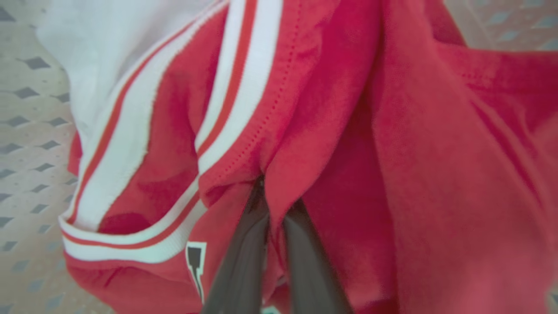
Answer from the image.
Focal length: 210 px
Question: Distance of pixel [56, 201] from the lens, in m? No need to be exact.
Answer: 0.12 metres

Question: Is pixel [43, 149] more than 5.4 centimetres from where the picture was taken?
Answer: yep

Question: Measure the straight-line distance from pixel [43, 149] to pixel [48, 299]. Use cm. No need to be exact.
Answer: 9 centimetres

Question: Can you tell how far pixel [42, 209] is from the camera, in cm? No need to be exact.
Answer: 12 centimetres

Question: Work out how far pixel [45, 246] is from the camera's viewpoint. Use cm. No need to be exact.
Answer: 12 centimetres

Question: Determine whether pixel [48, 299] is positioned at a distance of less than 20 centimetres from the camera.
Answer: yep

